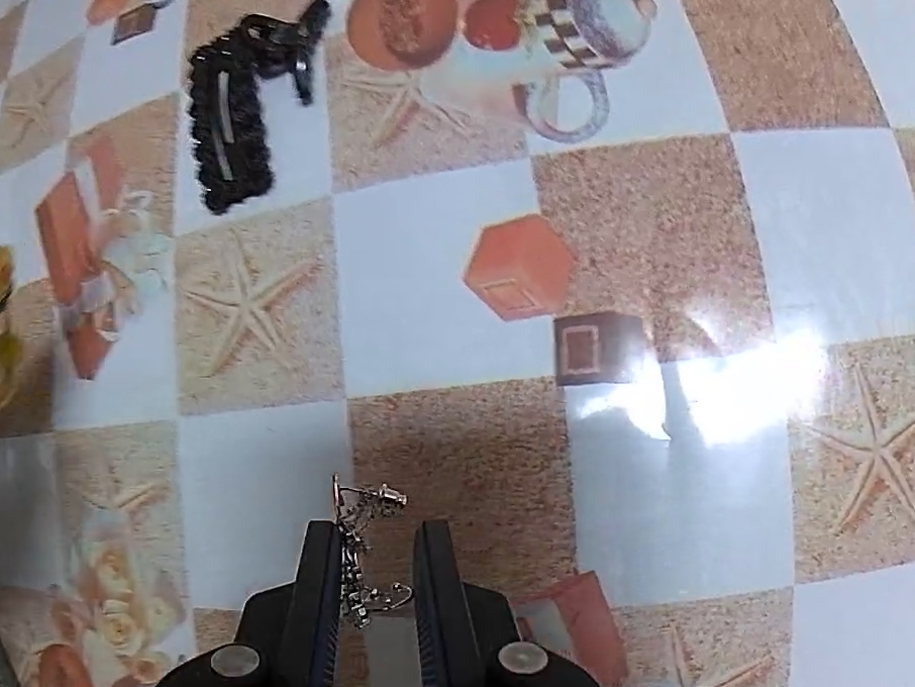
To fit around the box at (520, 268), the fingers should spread 3.3cm.
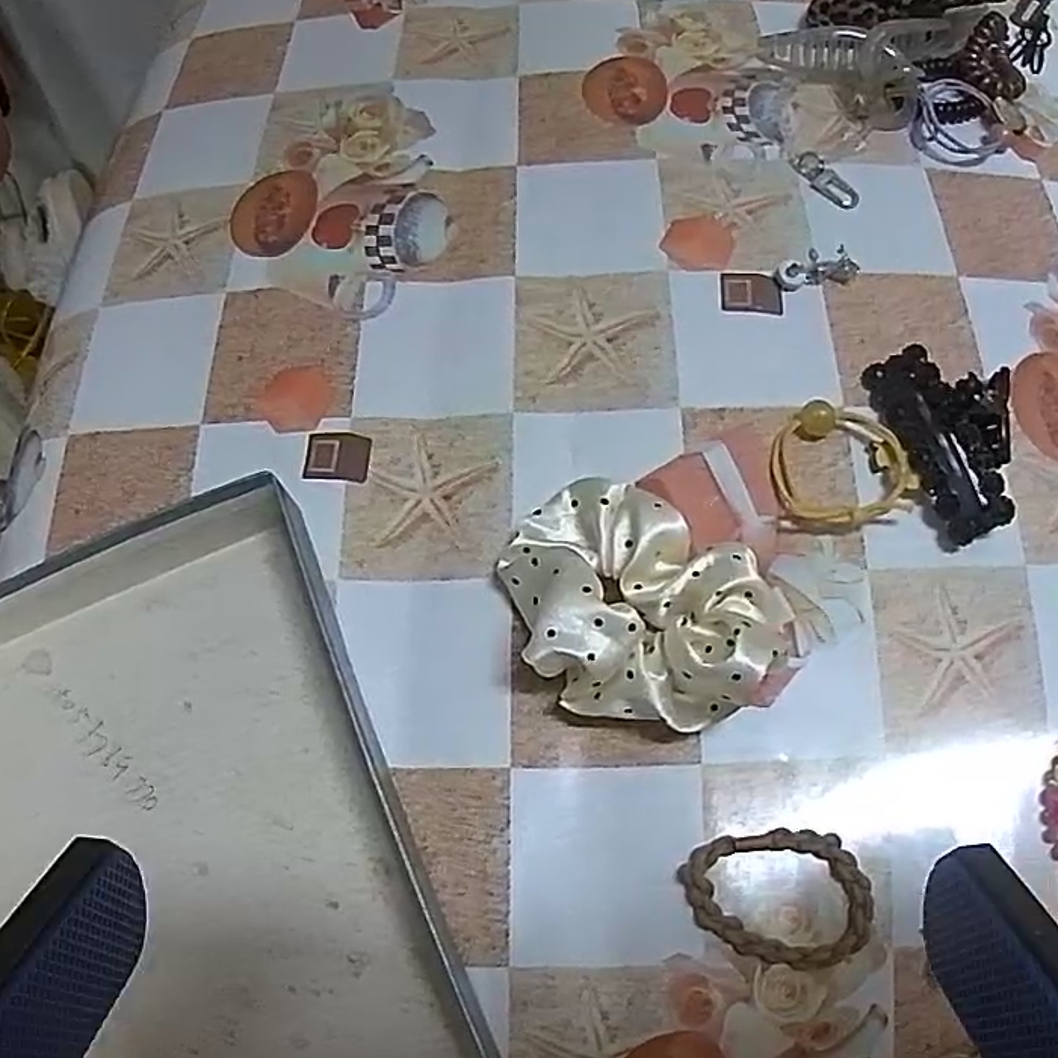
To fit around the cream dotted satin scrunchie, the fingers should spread 9.6cm.
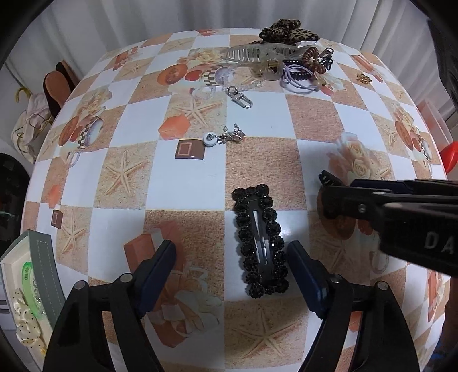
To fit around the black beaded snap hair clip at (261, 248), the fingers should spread 2.8cm.
